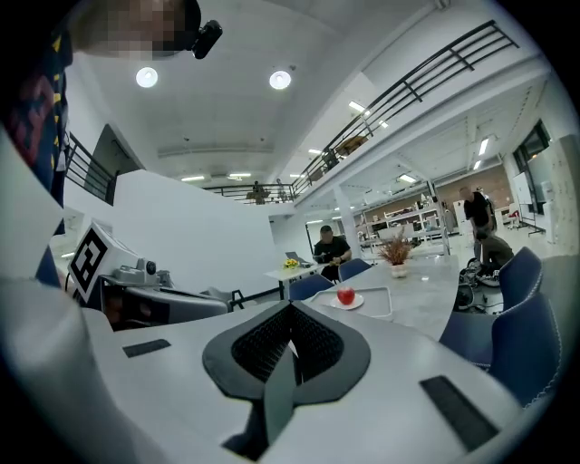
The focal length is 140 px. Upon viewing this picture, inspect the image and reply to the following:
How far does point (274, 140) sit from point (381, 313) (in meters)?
6.339

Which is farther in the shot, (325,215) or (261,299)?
(325,215)

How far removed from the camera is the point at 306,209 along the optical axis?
5251 millimetres

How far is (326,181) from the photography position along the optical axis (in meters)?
3.594

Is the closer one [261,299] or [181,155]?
[261,299]

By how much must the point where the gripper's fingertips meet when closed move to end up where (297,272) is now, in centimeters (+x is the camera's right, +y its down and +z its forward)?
(9.3, 36.5, 141.7)

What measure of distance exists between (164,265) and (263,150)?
5.665 m

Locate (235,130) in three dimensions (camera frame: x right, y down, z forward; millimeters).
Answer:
(-2020, -3851, 4124)

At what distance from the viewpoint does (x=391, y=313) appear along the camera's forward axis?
0.370m

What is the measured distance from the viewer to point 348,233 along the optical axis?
326.3 centimetres

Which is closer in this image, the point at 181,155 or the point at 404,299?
the point at 404,299

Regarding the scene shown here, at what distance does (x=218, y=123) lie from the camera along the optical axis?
3.613m

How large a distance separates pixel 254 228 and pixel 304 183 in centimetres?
280.1

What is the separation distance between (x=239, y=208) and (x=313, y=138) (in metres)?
3.757

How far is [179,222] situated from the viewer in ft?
7.885

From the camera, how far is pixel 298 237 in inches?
209.16

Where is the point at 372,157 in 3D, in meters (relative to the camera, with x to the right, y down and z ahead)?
(1.679, -1.609, 2.344)

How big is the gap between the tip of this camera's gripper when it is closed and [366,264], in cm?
126.5

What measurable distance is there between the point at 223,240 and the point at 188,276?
1.054 m

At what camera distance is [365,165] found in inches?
99.62

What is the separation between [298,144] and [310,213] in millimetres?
2662

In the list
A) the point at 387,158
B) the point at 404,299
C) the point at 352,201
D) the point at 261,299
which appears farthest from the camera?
the point at 352,201

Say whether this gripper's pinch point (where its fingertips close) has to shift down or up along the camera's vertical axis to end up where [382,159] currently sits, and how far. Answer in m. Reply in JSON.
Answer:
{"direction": "up", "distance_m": 1.599}

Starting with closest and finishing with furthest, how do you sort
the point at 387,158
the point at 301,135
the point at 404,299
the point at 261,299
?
1. the point at 404,299
2. the point at 387,158
3. the point at 261,299
4. the point at 301,135

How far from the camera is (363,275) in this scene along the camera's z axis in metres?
0.928

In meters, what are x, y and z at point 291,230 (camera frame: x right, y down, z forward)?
(0.047, -0.187, 5.255)

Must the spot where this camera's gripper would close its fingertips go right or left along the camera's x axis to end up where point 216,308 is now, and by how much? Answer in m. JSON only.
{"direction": "left", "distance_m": 0.063}
